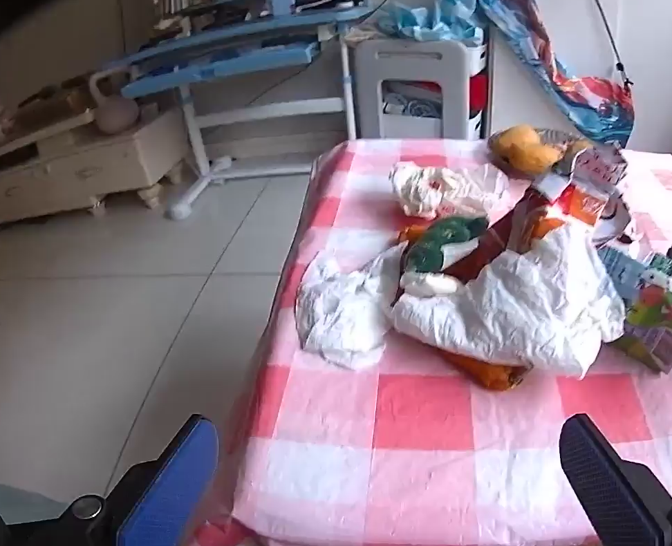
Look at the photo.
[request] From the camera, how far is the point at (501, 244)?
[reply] 28.9 centimetres, roughly.
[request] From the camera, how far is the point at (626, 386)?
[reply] 22.0 centimetres, roughly.
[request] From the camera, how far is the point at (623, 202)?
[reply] 25.2 centimetres, roughly.
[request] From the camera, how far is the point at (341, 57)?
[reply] 121.0 centimetres, roughly.
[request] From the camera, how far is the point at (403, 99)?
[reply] 124.4 centimetres, roughly.
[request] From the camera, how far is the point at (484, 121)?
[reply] 125.9 centimetres, roughly.
